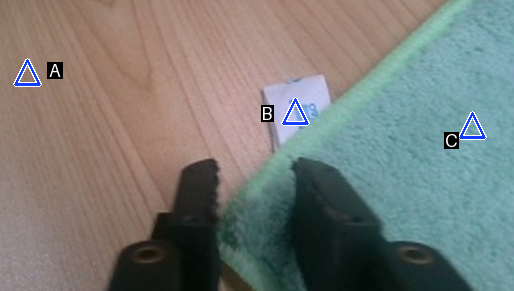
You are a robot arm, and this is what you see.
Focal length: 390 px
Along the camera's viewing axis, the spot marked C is 13.2 centimeters out.
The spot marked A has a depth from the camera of 12.8 centimeters.
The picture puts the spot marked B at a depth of 12.9 centimeters.
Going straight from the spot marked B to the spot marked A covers 9.2 centimeters.
